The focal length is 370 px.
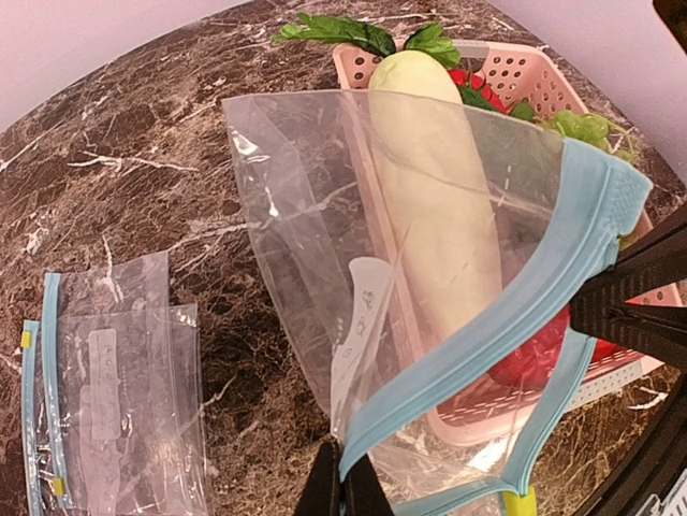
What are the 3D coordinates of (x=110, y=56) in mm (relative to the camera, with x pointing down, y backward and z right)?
(-298, -415, -329)

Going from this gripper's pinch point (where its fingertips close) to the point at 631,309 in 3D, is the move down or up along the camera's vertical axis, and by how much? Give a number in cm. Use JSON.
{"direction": "up", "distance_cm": 3.6}

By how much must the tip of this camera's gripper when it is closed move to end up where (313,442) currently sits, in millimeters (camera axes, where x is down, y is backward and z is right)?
(69, -135, -16)

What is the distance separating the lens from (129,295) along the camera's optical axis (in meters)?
0.27

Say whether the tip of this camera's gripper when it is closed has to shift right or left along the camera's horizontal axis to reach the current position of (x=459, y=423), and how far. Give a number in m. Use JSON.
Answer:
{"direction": "right", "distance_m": 0.059}

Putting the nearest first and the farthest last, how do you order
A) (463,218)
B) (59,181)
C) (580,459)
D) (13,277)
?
(463,218) → (580,459) → (13,277) → (59,181)

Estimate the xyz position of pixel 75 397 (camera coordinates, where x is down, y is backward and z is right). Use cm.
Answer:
(11.0, -22.9, -20.6)

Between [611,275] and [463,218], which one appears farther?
[463,218]

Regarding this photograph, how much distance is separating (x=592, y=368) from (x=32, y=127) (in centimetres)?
63.6

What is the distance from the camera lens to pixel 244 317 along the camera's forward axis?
0.26 m

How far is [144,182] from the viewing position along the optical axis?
31.0 centimetres

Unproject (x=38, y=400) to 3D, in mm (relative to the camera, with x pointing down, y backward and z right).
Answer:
(118, -224, -249)

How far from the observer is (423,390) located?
0.266 feet

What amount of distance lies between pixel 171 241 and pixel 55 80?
0.38 metres

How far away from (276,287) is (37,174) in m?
0.33

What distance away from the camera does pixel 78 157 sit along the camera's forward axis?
32.7 centimetres

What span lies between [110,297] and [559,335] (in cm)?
32.4

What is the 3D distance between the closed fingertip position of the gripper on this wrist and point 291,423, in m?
0.15

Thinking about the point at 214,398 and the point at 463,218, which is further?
the point at 214,398

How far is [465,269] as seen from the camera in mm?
180

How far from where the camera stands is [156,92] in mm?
362

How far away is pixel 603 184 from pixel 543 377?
5.47 inches

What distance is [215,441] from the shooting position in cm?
22.6

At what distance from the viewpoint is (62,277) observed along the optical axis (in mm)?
265

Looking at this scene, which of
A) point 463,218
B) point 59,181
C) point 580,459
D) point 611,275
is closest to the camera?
point 611,275

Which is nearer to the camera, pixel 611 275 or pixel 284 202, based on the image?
pixel 611 275
